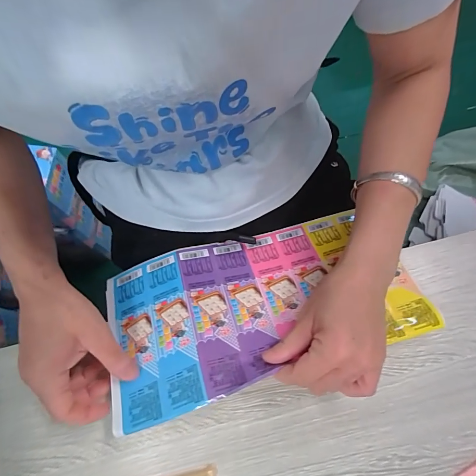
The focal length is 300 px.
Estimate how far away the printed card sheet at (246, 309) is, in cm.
32.8
